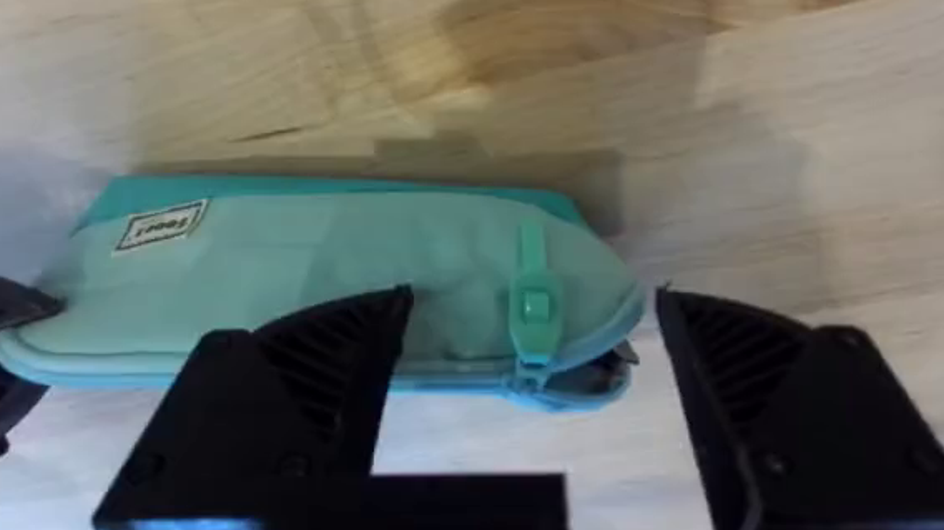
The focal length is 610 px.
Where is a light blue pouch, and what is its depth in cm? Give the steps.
Position in the image: (205, 253)
Edges: (47, 274), (641, 304)
Size in pixels = √((641 − 47)² + (304 − 274)²) = 595 px
Physical size ≈ 22.3 cm
Distance = focal length × physical size / size in pixels = 610 × 22.3 / 595 = 22.9 cm
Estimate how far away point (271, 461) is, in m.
0.110
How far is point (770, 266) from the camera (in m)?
0.281
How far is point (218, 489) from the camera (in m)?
0.104
